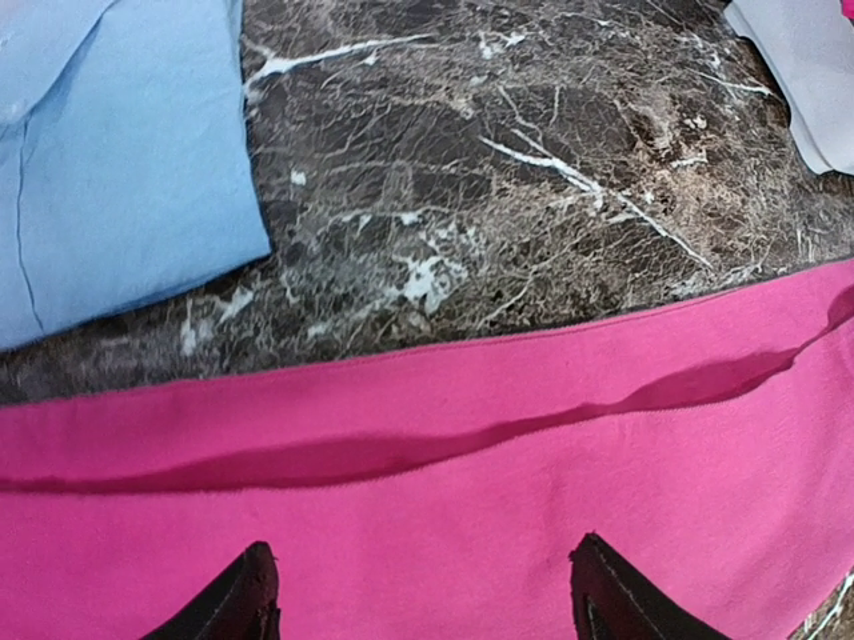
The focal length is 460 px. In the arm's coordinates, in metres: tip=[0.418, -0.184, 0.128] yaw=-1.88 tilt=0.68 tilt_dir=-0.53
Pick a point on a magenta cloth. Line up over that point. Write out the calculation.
Magenta cloth: at (422, 487)
Where the gripper would land: (388, 503)
Gap right in the image ≈ 0.016 m
Gap up in the image ≈ 0.007 m
Image right, in the arm's axes = (cos(yaw), sin(yaw)) = (cos(-1.88), sin(-1.88)) = (-0.304, -0.953)
Image up, in the arm's axes = (-sin(yaw), cos(yaw)) = (0.953, -0.304)
Move = gap right * image right + gap up * image up = 0.016 * (-0.304, -0.953) + 0.007 * (0.953, -0.304) = (0.002, -0.017) m
Goal = tip + move = (0.418, -0.184) + (0.002, -0.017) = (0.420, -0.201) m
Length of the move = sqrt(0.002^2 + (-0.017)^2) = 0.017 m
Lined up to begin with (within 0.02 m)? 0.017 < 0.02, so yes
